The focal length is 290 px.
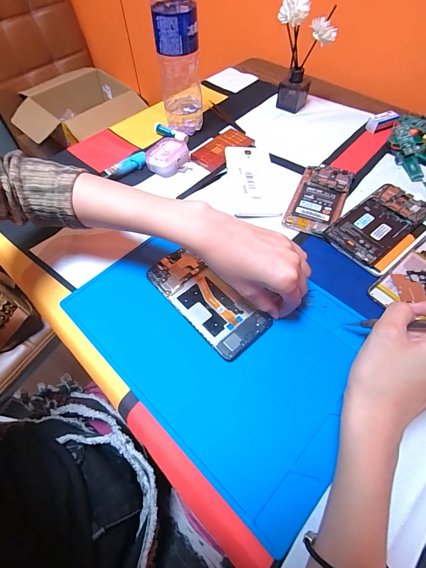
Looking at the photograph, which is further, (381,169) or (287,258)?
(381,169)

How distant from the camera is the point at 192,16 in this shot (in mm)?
395

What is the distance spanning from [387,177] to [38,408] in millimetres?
620

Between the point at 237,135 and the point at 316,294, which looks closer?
the point at 316,294

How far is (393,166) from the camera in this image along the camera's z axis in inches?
18.50

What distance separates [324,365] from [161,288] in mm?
198

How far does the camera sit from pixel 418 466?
9.64 inches

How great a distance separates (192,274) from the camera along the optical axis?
350 millimetres

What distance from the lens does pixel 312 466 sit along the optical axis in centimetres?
24.3

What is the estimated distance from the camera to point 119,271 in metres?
0.36

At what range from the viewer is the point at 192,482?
24.2cm

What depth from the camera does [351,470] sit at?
0.20 m

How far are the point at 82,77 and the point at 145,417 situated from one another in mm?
1292

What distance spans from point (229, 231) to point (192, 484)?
22.4 centimetres

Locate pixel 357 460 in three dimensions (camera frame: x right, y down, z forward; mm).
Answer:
(100, 122, 197)

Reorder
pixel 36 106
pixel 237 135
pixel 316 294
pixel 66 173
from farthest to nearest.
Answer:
pixel 36 106 → pixel 237 135 → pixel 316 294 → pixel 66 173

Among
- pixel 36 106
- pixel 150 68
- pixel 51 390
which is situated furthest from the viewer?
pixel 150 68

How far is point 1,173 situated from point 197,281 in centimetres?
22.2

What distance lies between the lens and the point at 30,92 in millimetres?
1028

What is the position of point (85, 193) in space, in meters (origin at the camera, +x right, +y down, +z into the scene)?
(-0.122, -0.086, 0.274)

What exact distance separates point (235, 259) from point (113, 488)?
287mm

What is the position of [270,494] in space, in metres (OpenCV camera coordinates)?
(0.048, 0.174, 0.233)

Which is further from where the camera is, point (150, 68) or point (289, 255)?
point (150, 68)
